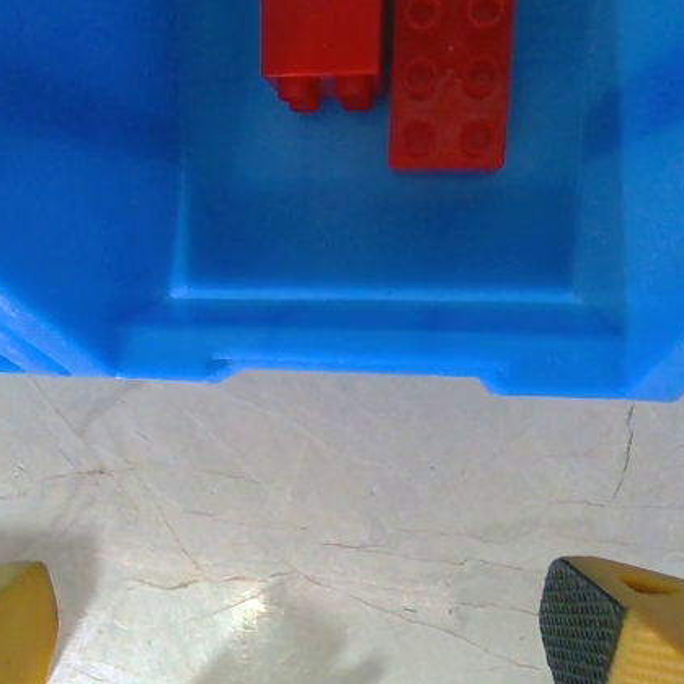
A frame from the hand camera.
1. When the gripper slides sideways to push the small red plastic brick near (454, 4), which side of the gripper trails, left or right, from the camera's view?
Left.
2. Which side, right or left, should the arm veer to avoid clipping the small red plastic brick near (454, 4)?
Left.
